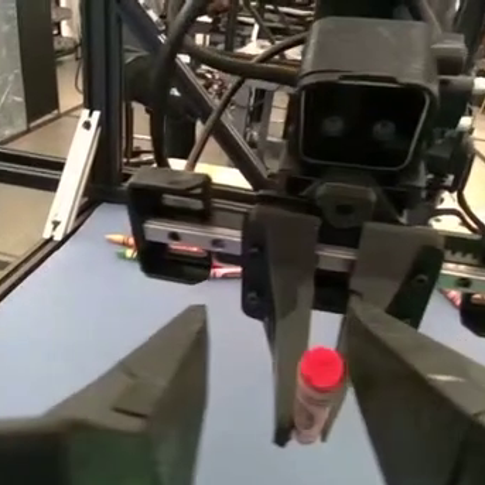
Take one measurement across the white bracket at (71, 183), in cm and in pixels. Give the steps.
Real span ≈ 14.5 cm
Endpoints: (54, 240), (95, 112)
Span in pixels = √((95 - 54)² + (240 - 112)²) = 134 px
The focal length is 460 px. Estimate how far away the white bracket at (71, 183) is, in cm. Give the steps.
Depth = focal length · real span / span in pixels = 460 · 14.5 / 134 = 49.8 cm
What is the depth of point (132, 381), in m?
0.068
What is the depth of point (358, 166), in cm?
18.7
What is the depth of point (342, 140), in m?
0.178
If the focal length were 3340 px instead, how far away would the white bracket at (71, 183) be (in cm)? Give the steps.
Depth = focal length · real span / span in pixels = 3340 · 14.5 / 134 = 361.4 cm
